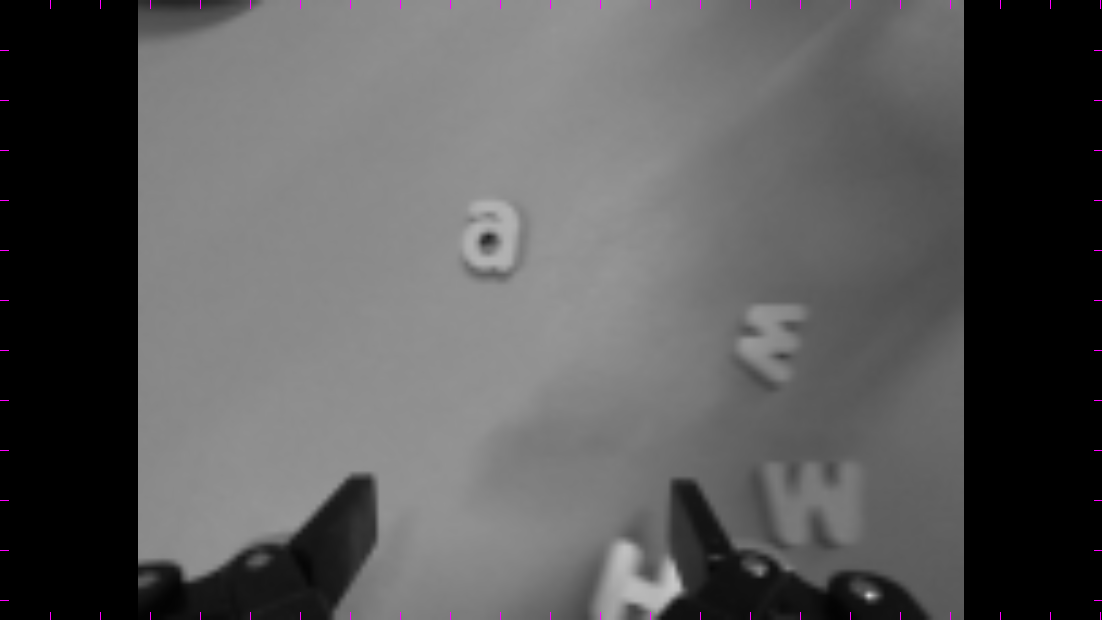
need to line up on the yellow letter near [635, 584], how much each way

right by 4.1 cm, then down by 4.2 cm

